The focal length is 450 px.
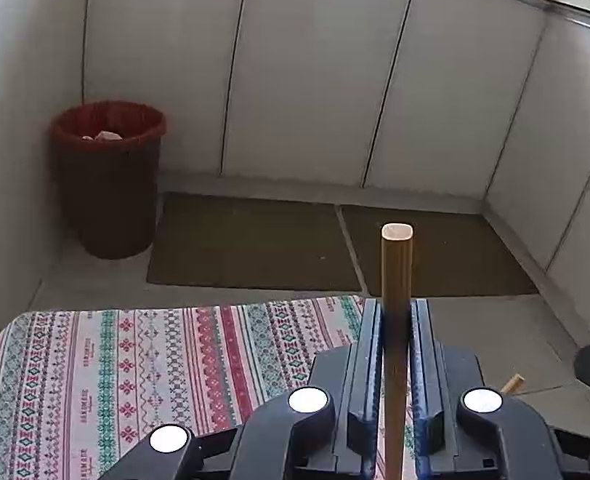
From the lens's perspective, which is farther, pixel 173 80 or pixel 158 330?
pixel 173 80

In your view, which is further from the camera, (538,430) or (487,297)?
(487,297)

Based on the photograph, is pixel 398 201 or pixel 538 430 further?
pixel 398 201

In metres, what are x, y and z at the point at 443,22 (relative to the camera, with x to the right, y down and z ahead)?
(0.358, -0.551, 0.992)

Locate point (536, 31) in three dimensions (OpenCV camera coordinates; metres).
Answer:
(0.642, -0.575, 1.000)

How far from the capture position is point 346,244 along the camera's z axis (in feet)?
3.877

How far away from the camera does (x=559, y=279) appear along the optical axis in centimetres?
96.2

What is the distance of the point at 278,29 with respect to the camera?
0.990 metres

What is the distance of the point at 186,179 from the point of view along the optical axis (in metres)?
1.220

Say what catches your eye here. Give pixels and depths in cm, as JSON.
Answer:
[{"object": "chopstick", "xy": [397, 311], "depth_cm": 10.9}]

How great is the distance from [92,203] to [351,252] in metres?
0.655

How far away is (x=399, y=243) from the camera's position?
0.333ft

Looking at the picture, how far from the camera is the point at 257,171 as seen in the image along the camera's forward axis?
4.005 ft

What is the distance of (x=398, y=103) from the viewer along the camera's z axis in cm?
112.5

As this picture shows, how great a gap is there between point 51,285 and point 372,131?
902 mm

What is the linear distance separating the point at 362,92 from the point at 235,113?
0.331 metres

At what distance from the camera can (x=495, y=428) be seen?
0.226 feet

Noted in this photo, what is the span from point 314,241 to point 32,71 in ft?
2.621
